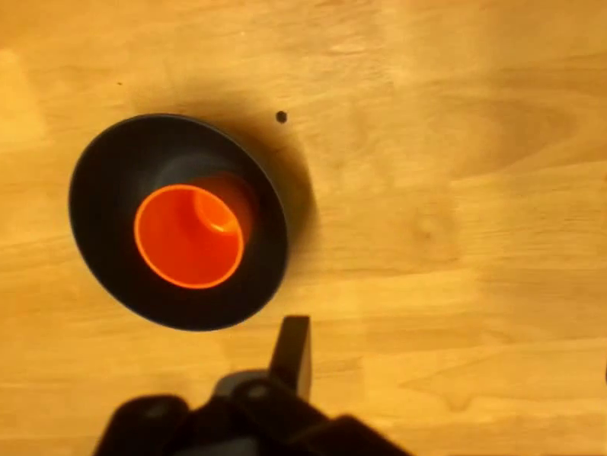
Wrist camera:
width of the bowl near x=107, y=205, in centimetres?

17.1 cm

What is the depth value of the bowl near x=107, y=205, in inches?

17.6 in

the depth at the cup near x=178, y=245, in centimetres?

44.9 cm

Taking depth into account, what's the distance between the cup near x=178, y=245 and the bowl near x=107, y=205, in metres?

0.065 m

